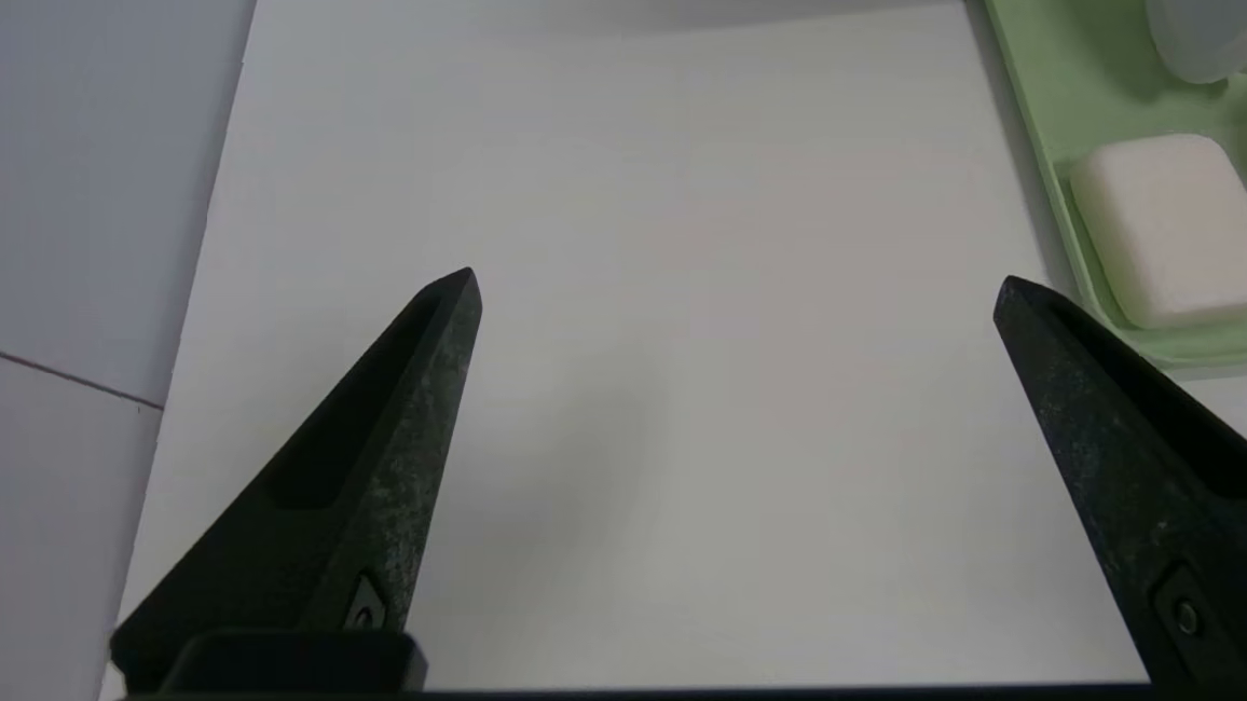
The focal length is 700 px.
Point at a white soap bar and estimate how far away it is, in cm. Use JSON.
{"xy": [1172, 222], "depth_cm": 29.0}
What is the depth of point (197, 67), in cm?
37.7
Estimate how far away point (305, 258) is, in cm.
35.2
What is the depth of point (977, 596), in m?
0.266
